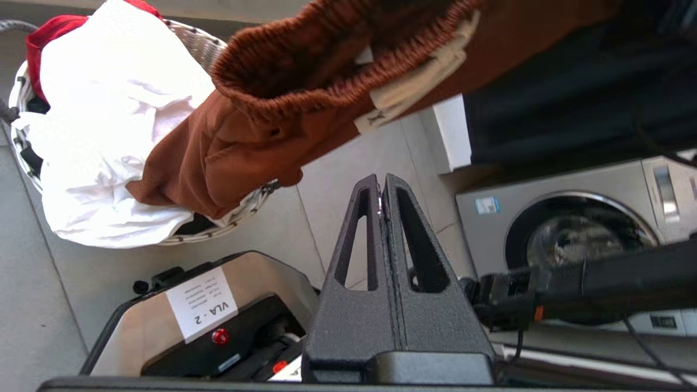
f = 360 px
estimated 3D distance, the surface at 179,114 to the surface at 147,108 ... 4.4 cm.
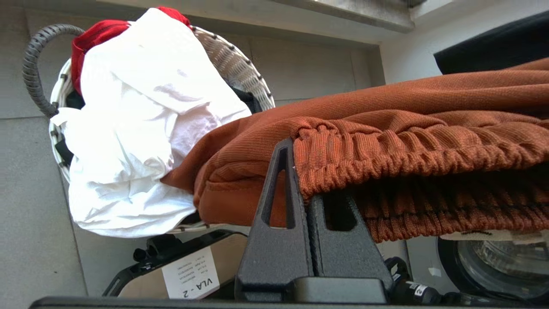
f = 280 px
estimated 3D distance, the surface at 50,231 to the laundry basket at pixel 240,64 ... 58.4 cm.
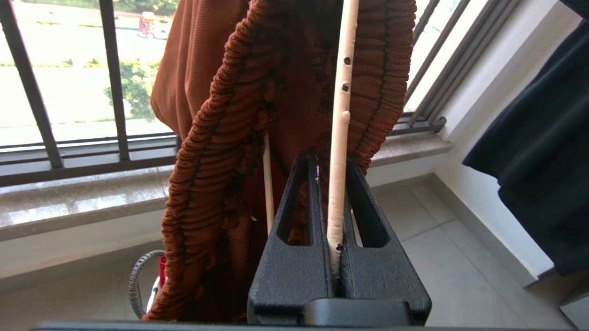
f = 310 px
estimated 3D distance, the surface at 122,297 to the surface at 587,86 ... 119.1 cm.
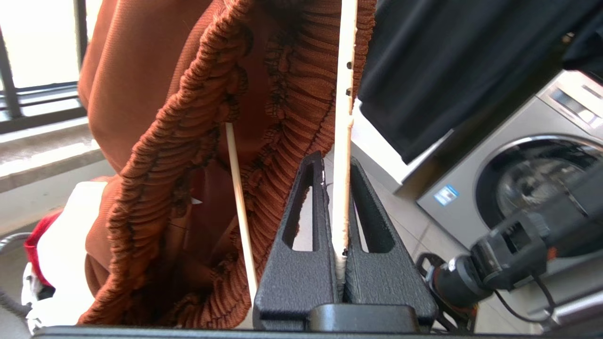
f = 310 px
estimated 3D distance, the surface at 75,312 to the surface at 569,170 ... 151.6 cm.
